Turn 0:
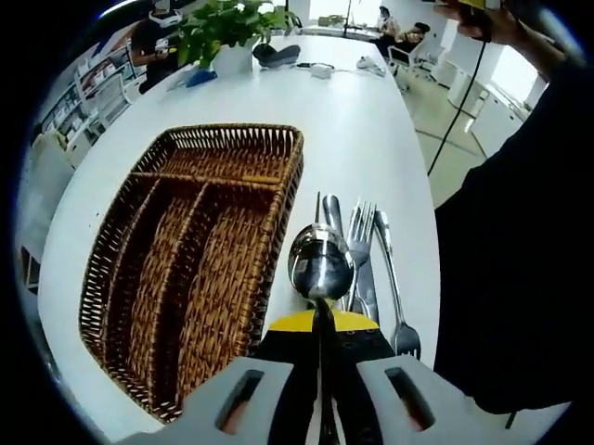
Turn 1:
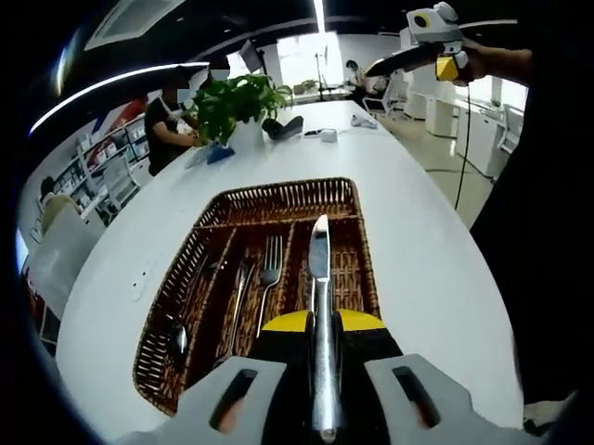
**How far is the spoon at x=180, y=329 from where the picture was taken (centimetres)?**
roughly 17.4 centimetres

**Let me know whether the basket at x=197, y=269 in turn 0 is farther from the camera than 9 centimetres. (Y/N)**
Y

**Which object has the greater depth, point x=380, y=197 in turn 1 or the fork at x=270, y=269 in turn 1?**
point x=380, y=197 in turn 1

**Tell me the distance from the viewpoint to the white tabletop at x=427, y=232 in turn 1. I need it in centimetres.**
roughly 26.5 centimetres

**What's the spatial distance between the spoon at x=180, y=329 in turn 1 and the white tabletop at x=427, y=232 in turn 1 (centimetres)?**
roughly 36.8 centimetres

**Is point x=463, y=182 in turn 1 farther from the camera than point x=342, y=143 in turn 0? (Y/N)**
Y

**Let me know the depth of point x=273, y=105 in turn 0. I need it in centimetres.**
roughly 33.9 centimetres

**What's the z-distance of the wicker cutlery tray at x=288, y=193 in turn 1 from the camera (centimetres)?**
roughly 32.7 centimetres

